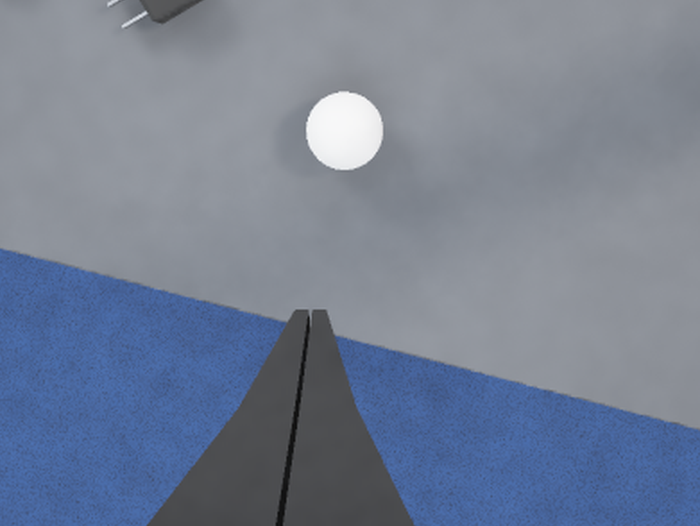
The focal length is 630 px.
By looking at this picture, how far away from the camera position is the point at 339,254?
39.2 cm

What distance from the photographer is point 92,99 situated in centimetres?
34.8

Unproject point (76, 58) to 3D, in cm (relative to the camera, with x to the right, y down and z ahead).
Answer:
(-15.1, -11.3, 34.1)

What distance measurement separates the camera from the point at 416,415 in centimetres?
129.2

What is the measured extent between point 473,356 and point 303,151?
17.8 cm

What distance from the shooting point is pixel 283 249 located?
38.6 centimetres

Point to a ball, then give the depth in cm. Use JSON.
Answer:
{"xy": [344, 131], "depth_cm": 32.7}

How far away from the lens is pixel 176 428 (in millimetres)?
1238

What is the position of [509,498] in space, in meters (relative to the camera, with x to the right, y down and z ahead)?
(0.345, 0.509, 1.378)

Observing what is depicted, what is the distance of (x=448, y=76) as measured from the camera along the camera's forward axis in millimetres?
367

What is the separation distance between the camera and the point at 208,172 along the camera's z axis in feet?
1.205

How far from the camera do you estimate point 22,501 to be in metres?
1.247
